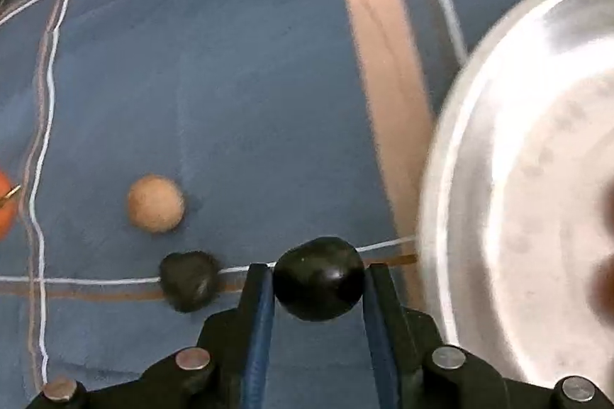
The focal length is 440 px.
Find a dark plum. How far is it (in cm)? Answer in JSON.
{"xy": [320, 278], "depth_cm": 10.7}
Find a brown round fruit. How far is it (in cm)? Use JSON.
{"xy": [154, 203], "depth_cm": 16.9}
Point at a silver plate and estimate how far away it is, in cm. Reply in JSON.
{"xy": [550, 118], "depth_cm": 16.0}
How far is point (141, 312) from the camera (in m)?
0.18
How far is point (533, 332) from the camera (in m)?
0.14
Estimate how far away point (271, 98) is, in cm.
19.0
